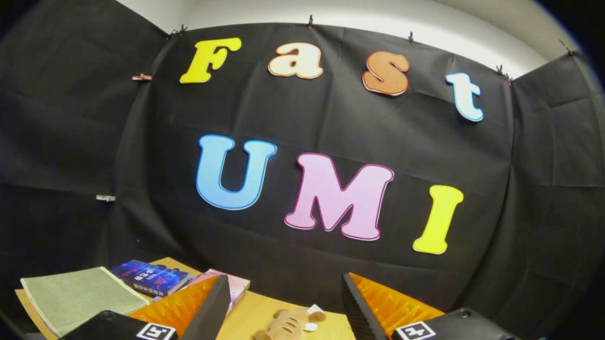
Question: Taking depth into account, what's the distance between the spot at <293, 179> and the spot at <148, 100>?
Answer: 95.6cm

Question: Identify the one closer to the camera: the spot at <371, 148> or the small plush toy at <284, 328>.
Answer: the small plush toy at <284, 328>

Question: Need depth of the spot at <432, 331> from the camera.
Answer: 5.4cm

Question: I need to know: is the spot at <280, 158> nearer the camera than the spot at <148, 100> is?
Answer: yes

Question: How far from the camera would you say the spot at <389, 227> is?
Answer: 77.4cm

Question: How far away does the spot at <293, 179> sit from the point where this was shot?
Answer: 84.0cm

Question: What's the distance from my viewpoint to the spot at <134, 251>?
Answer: 87.5cm

